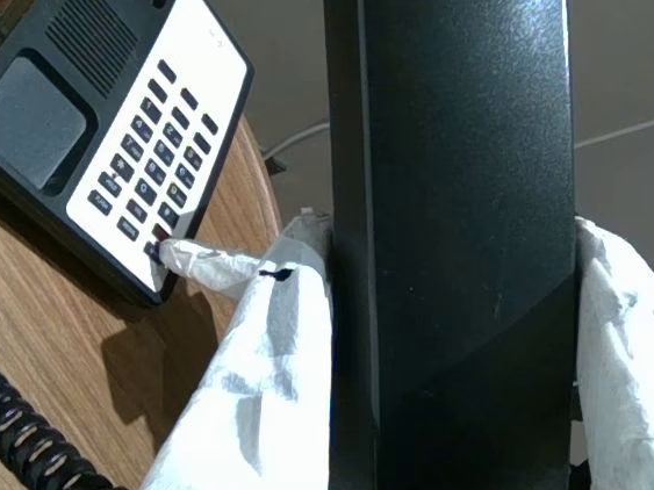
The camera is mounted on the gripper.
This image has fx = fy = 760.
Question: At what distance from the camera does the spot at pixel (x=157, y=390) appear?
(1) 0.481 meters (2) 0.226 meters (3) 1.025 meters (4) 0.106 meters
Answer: 1

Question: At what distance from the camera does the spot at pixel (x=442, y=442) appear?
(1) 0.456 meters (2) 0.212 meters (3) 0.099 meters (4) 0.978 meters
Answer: 3

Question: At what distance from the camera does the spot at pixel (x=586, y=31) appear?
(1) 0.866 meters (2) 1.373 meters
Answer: 1

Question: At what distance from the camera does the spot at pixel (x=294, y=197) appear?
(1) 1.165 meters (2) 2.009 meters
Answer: 1

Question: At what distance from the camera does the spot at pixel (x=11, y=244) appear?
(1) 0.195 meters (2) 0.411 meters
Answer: 2

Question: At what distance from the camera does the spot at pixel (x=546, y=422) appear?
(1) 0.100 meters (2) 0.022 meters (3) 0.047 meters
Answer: 1

